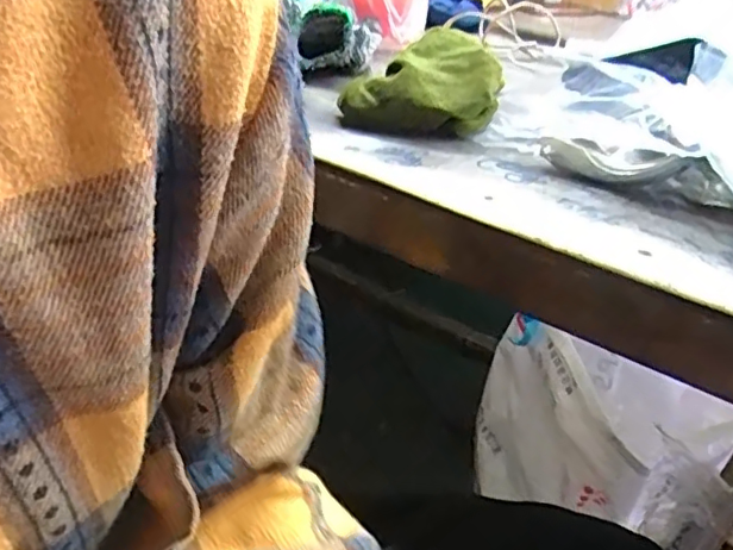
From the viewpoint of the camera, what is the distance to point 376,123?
511 mm

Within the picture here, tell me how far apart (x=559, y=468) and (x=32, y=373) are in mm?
667

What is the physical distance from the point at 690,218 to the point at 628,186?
47 mm

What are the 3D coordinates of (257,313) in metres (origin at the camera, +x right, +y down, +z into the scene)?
(-0.047, 0.017, 0.291)

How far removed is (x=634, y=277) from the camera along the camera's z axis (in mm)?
372

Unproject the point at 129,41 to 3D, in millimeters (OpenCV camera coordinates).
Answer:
(-71, -70, 200)

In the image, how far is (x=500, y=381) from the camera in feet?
3.420

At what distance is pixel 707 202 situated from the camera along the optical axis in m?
0.460

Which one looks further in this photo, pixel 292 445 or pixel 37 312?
pixel 292 445

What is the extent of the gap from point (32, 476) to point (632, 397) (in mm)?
863

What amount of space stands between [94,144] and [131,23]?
0.125 ft

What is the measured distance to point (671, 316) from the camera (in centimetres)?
36.6

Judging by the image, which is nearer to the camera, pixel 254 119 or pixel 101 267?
pixel 101 267

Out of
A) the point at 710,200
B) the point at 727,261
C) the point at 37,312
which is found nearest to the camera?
the point at 37,312

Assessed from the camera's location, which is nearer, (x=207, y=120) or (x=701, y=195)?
(x=207, y=120)

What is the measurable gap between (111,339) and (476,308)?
39.75 inches

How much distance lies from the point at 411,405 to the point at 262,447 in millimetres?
1233

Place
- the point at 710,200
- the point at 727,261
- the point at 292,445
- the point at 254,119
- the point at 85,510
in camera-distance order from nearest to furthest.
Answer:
the point at 254,119 → the point at 85,510 → the point at 292,445 → the point at 727,261 → the point at 710,200

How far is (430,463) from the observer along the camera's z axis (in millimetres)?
1535

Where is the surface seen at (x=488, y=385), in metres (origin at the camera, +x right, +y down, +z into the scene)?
(0.198, 0.179, 1.091)

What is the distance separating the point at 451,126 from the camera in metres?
0.508

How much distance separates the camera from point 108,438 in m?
0.267

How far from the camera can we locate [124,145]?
20.7cm
